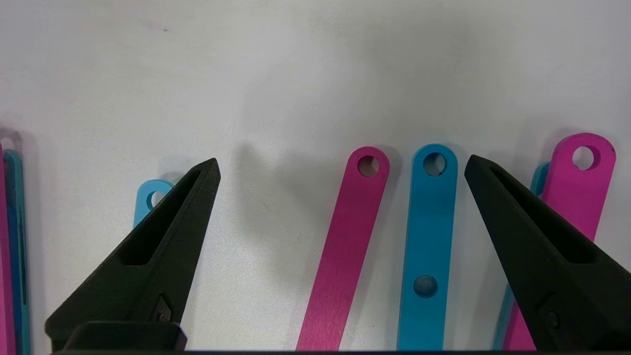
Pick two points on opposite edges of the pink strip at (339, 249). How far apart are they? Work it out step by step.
Real size ≈ 1.8 cm
Endpoints: (324, 245), (365, 257)
Size in the image = √((365 - 324)² + (257 - 245)²) = 43 px
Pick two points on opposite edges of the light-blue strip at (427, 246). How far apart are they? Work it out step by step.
Real size ≈ 1.9 cm
Endpoints: (406, 245), (451, 249)
Size in the image = √((451 - 406)² + (249 - 245)²) = 45 px
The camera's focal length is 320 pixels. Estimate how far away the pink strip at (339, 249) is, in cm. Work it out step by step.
Distance from the camera = focal length · real size / size in the image = 320 · 1.8 / 43 = 13.4 cm
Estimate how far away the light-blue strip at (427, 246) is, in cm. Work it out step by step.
Distance from the camera = focal length · real size / size in the image = 320 · 1.9 / 45 = 13.5 cm
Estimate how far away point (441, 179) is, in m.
0.131
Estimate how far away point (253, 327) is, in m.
0.149
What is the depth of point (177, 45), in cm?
15.4
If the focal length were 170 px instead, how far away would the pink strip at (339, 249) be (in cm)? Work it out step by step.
Distance from the camera = focal length · real size / size in the image = 170 · 1.8 / 43 = 7.1 cm
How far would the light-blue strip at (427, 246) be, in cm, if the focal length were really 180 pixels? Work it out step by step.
Distance from the camera = focal length · real size / size in the image = 180 · 1.9 / 45 = 7.6 cm
